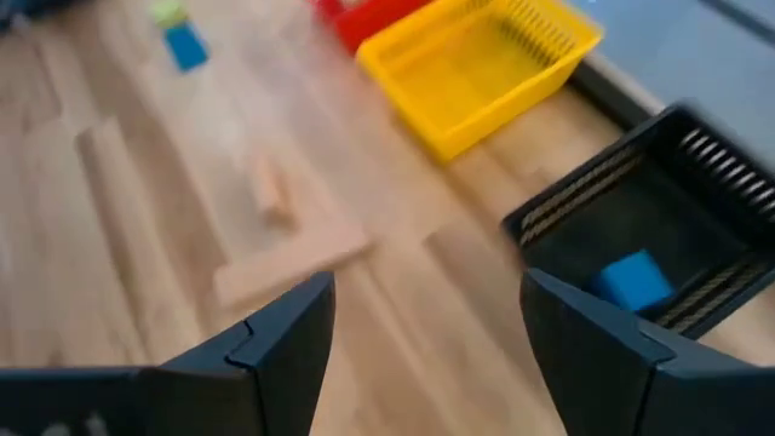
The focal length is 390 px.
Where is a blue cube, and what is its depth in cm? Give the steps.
Pixel: (636, 279)
Edge pixels: (615, 262), (646, 309)
Size in the image = √((646 - 615)² + (309 - 262)²) = 56 px
Physical size ≈ 3.3 cm
Depth = focal length · physical size / size in the image = 390 · 3.3 / 56 = 23.0 cm
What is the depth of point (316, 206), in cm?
32.6
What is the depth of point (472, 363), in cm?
26.4
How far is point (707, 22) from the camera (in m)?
0.338
